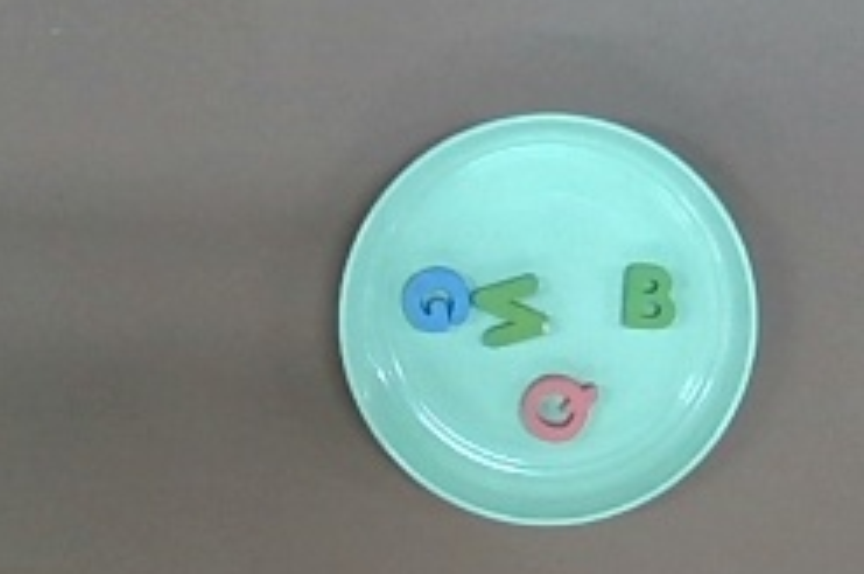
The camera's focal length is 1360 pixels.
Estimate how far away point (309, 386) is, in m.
0.67
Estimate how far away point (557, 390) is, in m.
0.66
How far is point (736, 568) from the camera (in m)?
0.68
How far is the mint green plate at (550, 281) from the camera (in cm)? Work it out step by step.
Actual size ≈ 19.8 cm
Edge pixels: (341, 320), (757, 320)
Size in the image = 757 - 341 = 416 px
Depth = focal length * actual size / size in the image = 1360 * 19.8 / 416 = 64.7 cm
